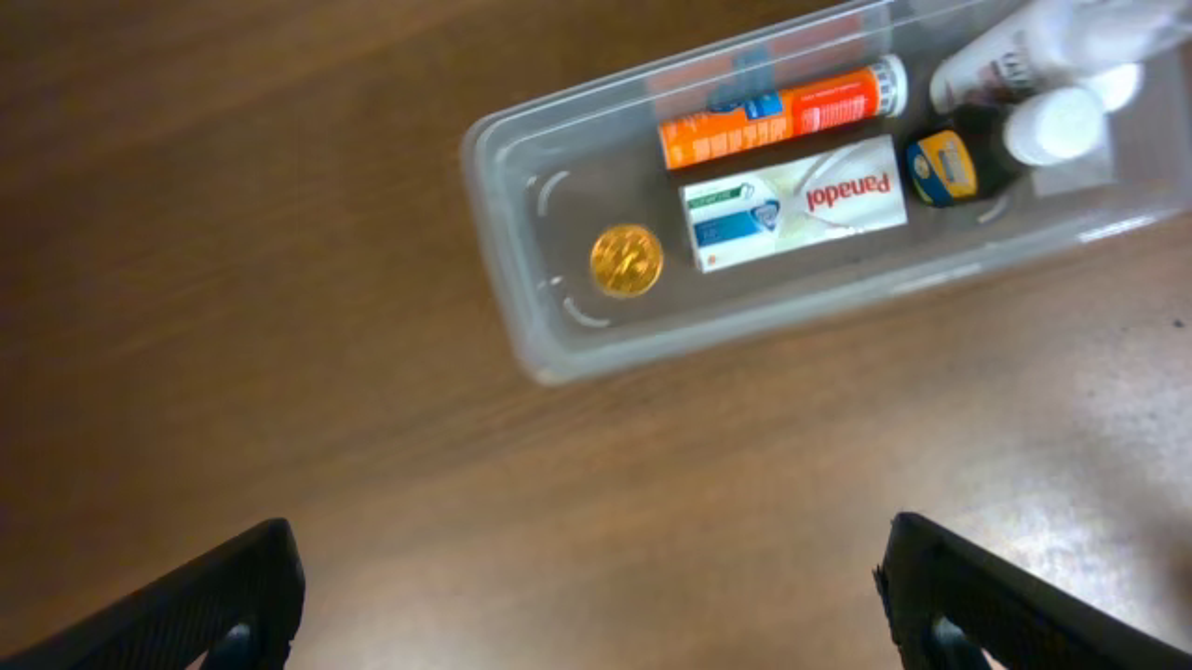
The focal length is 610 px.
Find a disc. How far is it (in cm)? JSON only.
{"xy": [626, 261], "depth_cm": 33.4}
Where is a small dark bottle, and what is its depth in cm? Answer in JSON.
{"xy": [945, 168], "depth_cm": 32.1}
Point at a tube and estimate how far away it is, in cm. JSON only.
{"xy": [773, 114], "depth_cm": 34.4}
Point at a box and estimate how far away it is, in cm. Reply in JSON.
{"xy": [794, 205], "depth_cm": 34.5}
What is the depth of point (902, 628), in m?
0.090
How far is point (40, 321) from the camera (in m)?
0.417
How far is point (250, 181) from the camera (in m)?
0.399
